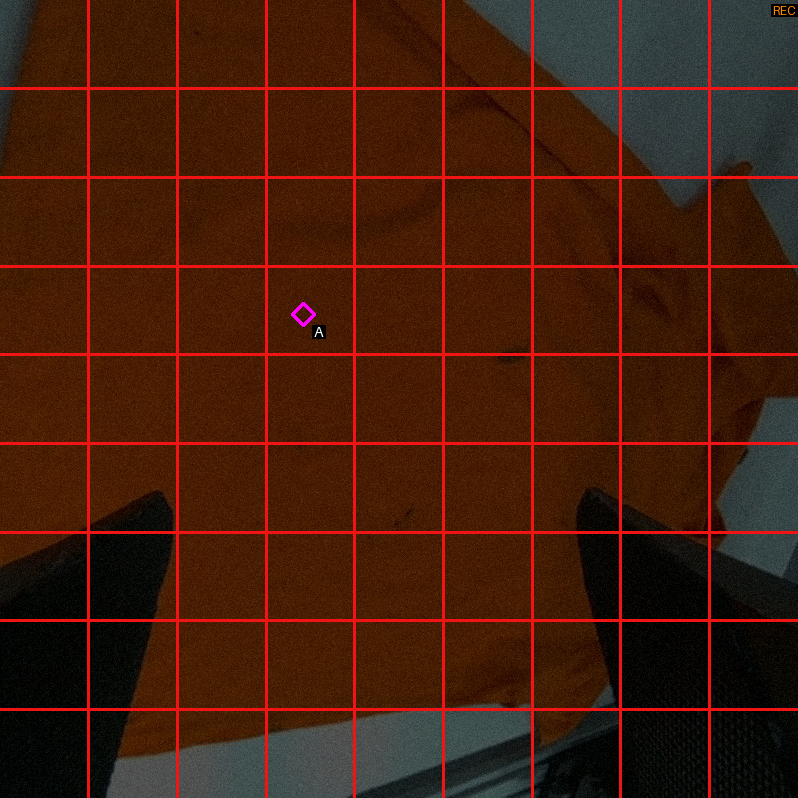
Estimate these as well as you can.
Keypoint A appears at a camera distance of 30.5 cm.
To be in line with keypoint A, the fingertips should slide 3.1 cm left.
